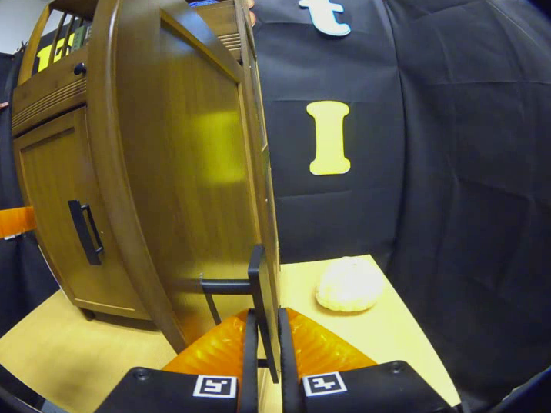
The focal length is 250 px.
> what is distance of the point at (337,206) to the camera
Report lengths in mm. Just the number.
1027
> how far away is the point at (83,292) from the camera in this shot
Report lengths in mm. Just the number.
451
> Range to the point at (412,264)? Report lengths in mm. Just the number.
987
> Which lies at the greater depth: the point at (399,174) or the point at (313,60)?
point at (399,174)
